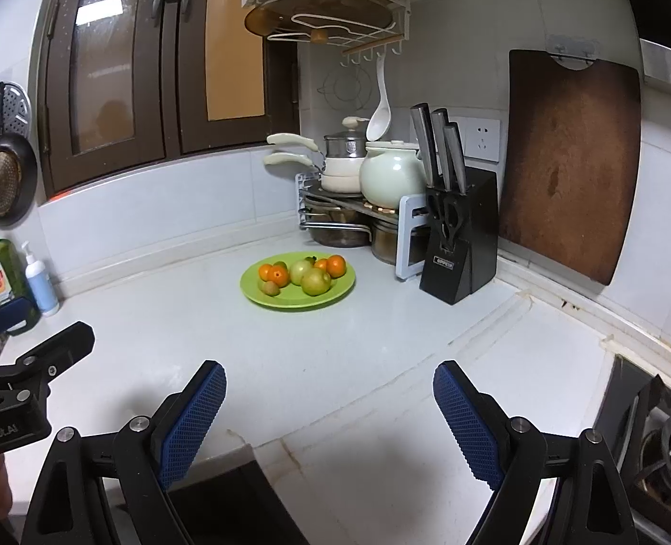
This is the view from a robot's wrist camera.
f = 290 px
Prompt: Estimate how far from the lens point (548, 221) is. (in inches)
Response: ~16.9 in

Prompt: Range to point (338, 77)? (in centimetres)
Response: ~66.7 cm

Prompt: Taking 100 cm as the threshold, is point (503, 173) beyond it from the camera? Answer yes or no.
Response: No

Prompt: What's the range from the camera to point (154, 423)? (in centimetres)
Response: ~6.6 cm

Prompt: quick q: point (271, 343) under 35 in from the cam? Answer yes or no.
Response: Yes

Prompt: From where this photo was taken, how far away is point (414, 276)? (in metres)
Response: ~0.588 m

